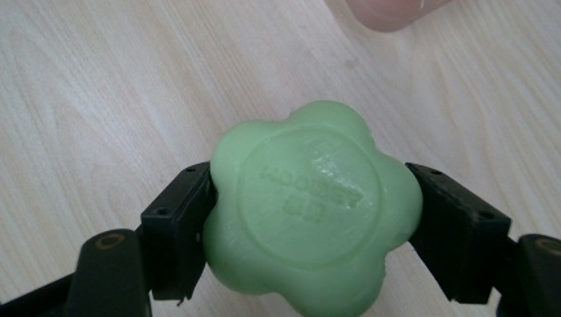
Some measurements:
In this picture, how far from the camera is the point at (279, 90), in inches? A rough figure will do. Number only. 6
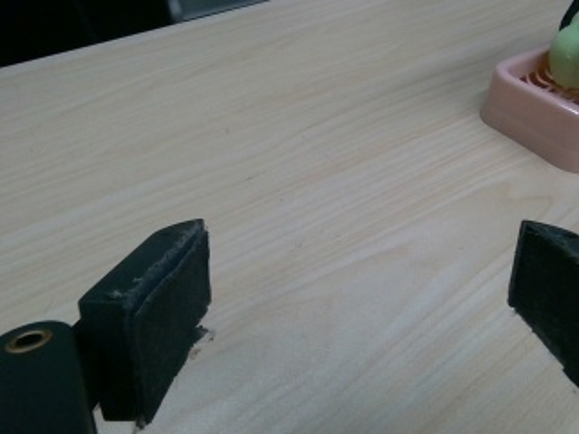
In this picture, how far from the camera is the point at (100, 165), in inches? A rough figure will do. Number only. 10
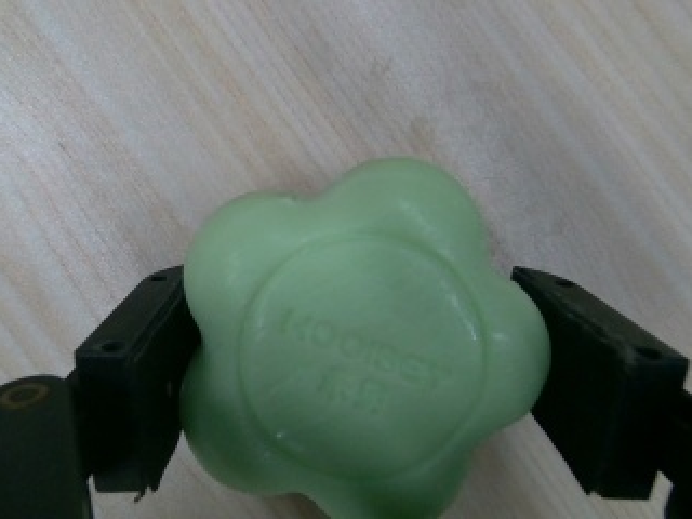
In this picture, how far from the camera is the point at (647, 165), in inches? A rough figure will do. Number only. 5
